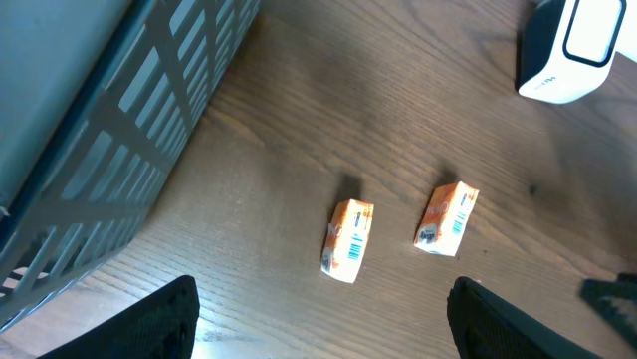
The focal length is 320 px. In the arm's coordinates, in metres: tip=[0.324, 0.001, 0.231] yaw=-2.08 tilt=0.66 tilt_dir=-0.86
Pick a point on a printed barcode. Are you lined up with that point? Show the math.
Printed barcode: pixel (461, 217)
Spot straight below the gripper: (256, 249)
Offset right in the picture ≈ 0.201 m
Offset up in the picture ≈ 0.033 m
Picture right, in the arm's axes = (cos(yaw), sin(yaw)) = (cos(-2.08), sin(-2.08)) = (-0.487, -0.873)
Picture up, in the arm's axes = (-sin(yaw), cos(yaw)) = (0.873, -0.487)
Move = offset right * picture right + offset up * picture up = 0.201 * (-0.487, -0.873) + 0.033 * (0.873, -0.487) = (-0.069, -0.192) m
New position = tip + move = (0.324, 0.001) + (-0.069, -0.192) = (0.255, -0.191) m
Length of the move = sqrt((-0.069)^2 + (-0.192)^2) = 0.204 m
Lined up (within 0.02 m)? 0.204 >= 0.02, so no
